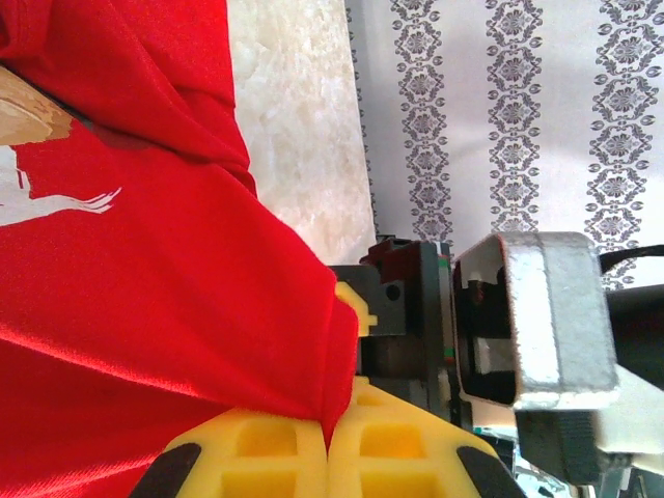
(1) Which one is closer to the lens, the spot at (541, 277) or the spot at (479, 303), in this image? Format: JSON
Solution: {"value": "spot at (541, 277)"}
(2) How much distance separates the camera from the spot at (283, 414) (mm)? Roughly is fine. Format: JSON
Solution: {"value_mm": 74}
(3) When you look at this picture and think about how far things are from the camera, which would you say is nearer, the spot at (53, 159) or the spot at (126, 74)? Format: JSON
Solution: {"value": "spot at (53, 159)"}
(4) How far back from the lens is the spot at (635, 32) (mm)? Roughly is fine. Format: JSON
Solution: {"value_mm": 502}
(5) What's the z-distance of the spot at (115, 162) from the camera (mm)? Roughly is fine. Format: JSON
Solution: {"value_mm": 202}
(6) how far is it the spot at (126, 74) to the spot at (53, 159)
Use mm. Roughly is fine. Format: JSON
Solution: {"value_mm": 61}
